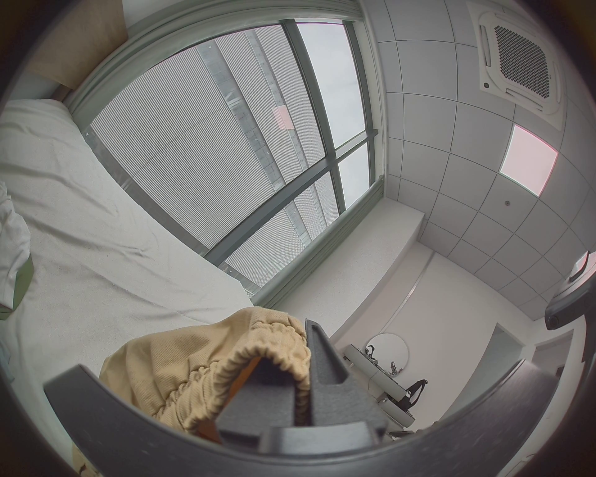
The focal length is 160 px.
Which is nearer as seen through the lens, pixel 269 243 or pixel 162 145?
pixel 162 145

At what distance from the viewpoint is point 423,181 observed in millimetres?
1739

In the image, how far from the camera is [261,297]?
5.664 feet

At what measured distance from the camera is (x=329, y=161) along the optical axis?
1.612m

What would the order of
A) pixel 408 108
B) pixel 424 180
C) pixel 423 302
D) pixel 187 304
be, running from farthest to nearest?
pixel 423 302 > pixel 424 180 > pixel 408 108 > pixel 187 304

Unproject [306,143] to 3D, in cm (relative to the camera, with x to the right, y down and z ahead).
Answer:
(9.7, -93.1, 143.0)

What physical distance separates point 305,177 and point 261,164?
48.0cm

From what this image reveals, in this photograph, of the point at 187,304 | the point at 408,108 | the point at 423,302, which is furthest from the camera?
the point at 423,302

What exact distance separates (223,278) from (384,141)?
2.429 meters

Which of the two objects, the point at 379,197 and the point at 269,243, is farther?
the point at 379,197

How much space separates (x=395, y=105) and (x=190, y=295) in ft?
8.081

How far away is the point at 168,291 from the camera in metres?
0.499

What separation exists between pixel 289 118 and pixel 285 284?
173.3cm

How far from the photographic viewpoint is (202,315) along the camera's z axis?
0.589m

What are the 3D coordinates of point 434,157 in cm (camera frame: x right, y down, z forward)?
(161.4, -95.0, 139.4)

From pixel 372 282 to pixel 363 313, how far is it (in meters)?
0.697

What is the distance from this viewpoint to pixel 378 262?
196.4cm

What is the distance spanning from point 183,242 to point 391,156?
2.604 meters

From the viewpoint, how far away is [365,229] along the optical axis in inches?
90.17

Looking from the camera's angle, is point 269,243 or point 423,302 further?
point 423,302

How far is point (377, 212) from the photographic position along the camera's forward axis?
94.46 inches

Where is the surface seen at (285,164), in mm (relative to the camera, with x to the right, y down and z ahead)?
(-108, -695, 1412)

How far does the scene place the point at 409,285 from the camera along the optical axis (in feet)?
7.207
